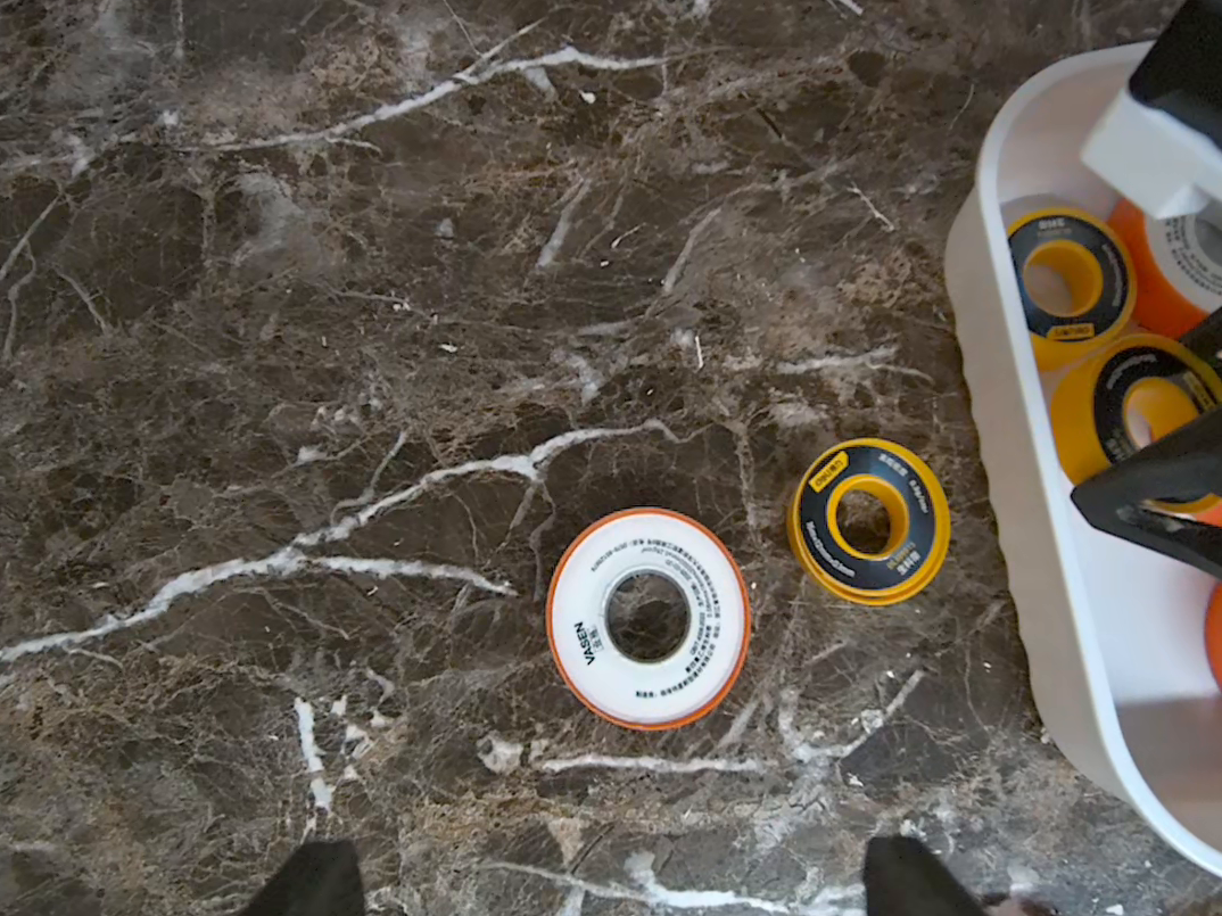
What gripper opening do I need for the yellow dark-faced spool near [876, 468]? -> 57 mm
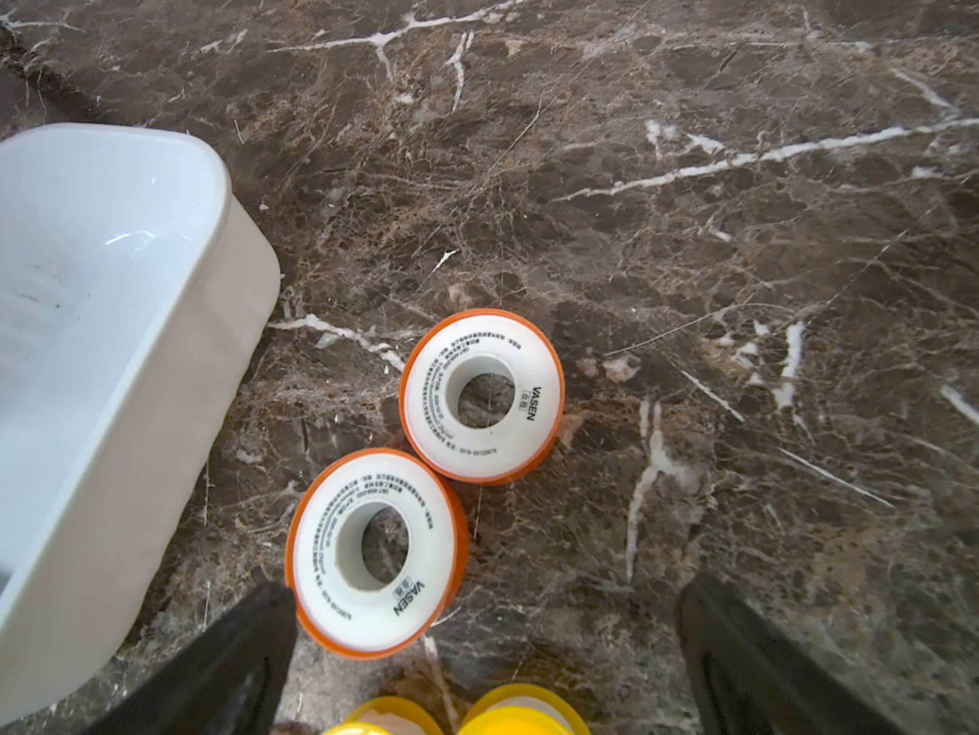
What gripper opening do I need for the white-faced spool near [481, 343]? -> 72 mm
